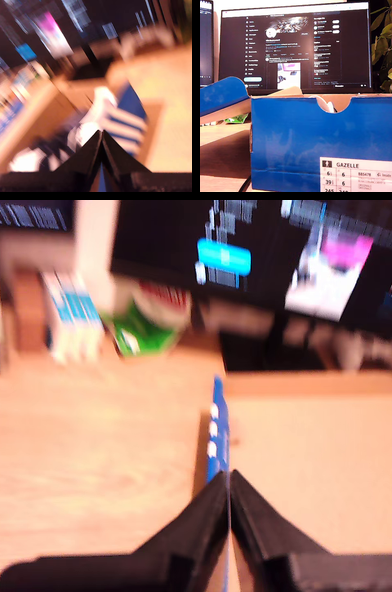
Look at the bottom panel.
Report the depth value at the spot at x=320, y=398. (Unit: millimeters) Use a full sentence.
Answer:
The spot at x=320, y=398 sits 441 millimeters from the camera.
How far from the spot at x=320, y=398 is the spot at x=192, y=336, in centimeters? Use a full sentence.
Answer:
A string stretched from the spot at x=192, y=336 to the spot at x=320, y=398 would measure 25 centimeters.
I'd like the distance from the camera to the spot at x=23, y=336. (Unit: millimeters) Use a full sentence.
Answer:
The estimated depth of the spot at x=23, y=336 from the camera is 449 millimeters.
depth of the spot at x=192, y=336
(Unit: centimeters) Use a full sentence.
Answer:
The spot at x=192, y=336 has a depth from the camera of 61 centimeters.
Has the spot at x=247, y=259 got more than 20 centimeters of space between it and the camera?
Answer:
Yes
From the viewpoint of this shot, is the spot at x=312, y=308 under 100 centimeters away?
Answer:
Yes
